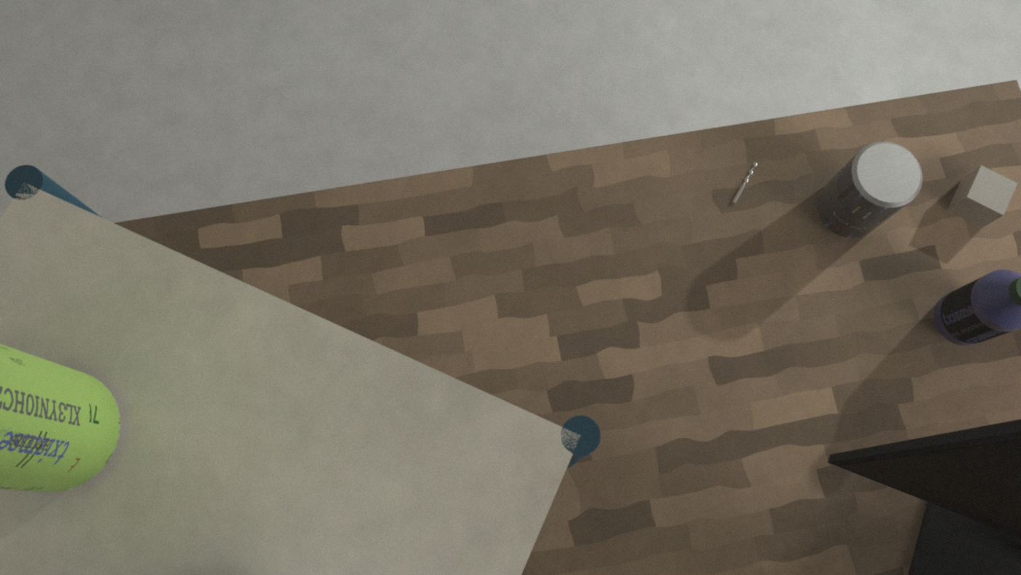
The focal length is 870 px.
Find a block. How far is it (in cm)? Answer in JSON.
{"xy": [982, 196], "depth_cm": 96.8}
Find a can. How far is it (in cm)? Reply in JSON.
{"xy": [869, 190], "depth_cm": 89.7}
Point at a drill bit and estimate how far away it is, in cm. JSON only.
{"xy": [744, 184], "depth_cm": 100.9}
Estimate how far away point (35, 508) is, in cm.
37.9
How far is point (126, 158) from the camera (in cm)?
184.6
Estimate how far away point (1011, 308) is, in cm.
86.6
